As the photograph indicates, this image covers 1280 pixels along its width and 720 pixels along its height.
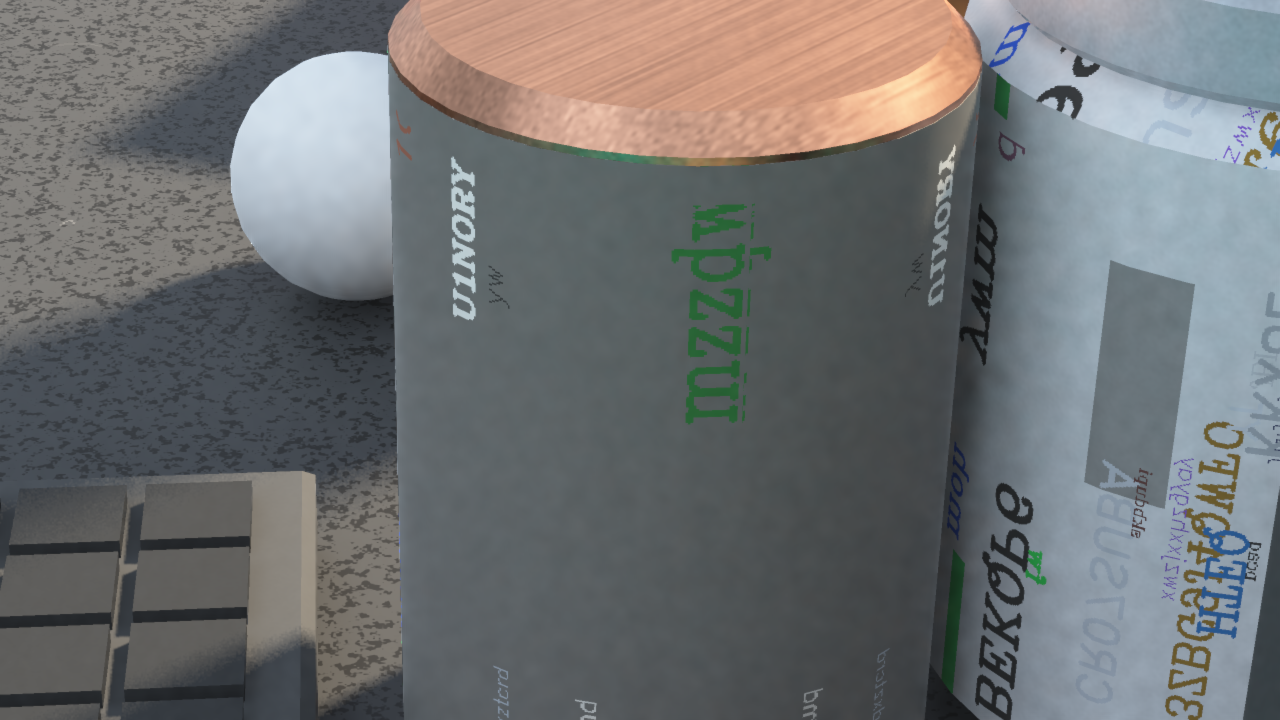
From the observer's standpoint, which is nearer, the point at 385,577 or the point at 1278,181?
the point at 1278,181

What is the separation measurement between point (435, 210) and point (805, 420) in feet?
0.17

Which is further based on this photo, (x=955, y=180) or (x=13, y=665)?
(x=13, y=665)

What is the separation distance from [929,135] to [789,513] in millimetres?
49

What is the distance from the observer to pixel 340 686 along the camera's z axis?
390 millimetres

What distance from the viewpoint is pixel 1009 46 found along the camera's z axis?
34.2 cm

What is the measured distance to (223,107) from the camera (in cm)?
58.0

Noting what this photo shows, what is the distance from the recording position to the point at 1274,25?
31.2cm

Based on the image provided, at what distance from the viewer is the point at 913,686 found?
14.14 inches

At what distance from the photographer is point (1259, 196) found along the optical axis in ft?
1.04

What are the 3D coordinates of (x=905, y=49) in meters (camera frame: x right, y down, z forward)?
(0.032, -0.037, 0.320)

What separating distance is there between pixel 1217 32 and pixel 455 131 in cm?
9.1

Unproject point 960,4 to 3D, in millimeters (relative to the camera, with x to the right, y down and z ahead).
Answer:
(71, -79, 590)

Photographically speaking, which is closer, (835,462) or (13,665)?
(835,462)

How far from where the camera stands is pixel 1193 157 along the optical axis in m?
0.32

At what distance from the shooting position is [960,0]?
0.59 meters

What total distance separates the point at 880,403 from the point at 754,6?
5.2cm

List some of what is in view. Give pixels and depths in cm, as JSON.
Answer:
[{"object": "ball", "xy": [320, 176], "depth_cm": 47.1}]
